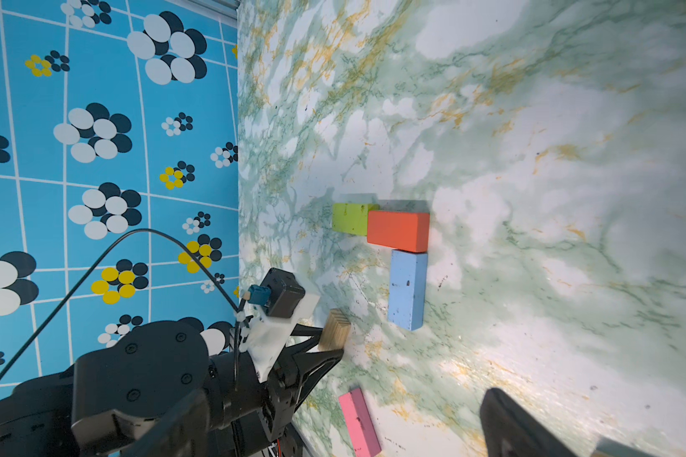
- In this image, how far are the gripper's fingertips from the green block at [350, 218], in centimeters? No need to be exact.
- 20 centimeters
